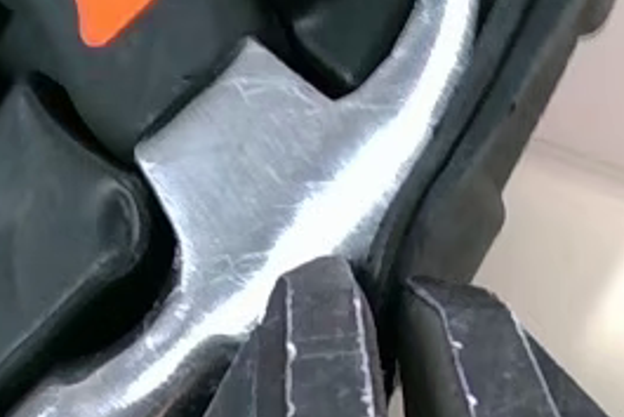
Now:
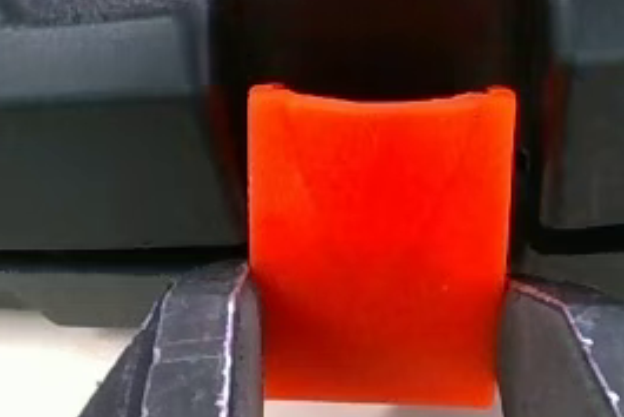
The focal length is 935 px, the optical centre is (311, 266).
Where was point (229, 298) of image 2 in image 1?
on the gripper
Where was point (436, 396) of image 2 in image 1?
out of view
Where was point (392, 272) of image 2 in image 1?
out of view
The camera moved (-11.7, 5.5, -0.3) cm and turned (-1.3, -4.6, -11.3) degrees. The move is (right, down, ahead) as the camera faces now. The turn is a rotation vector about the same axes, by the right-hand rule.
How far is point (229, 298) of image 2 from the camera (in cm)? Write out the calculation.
Match in image 1: it moves with the camera, so can't triangulate
Depth by eye ~ 8.9 cm
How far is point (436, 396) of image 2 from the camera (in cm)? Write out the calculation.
Match in image 1: out of view, so can't triangulate
Depth by eye ~ 10.8 cm
